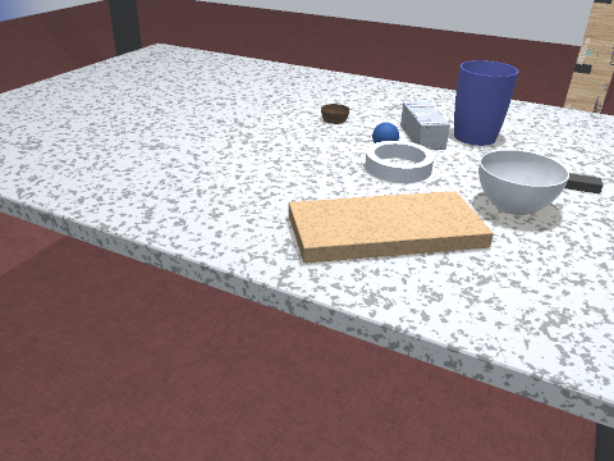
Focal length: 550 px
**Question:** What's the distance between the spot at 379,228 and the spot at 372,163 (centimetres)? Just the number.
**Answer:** 18.6

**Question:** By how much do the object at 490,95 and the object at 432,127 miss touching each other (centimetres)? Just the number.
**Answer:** 2.6

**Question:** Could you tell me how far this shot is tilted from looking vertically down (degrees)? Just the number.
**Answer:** 58

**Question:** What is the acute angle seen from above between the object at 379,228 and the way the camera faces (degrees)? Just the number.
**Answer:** 78

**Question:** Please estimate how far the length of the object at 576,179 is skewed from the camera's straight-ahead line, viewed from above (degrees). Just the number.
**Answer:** 73

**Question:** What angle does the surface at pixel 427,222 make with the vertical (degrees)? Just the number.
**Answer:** 90

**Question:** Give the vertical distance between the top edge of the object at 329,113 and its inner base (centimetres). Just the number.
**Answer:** 1.7

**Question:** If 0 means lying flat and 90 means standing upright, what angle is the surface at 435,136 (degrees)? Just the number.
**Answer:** 90

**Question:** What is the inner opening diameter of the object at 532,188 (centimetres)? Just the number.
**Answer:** 10.6

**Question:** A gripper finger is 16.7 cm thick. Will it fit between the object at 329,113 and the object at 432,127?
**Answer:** nope

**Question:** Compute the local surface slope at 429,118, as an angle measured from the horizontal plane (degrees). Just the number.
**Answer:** 1

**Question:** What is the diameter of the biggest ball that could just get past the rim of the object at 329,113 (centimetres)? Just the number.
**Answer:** 4.9

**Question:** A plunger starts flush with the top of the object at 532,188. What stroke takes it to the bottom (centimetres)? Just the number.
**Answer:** 5.2

